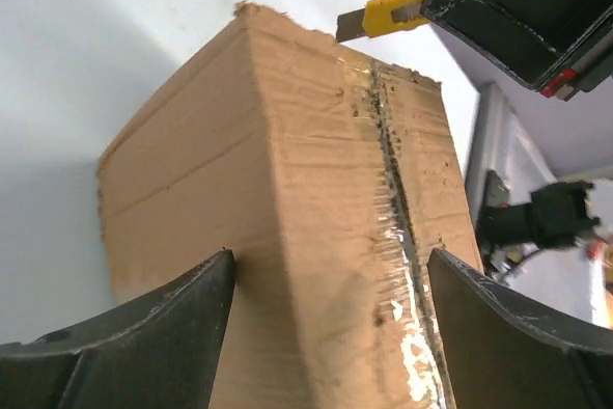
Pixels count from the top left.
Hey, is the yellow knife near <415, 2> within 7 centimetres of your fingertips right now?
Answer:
no
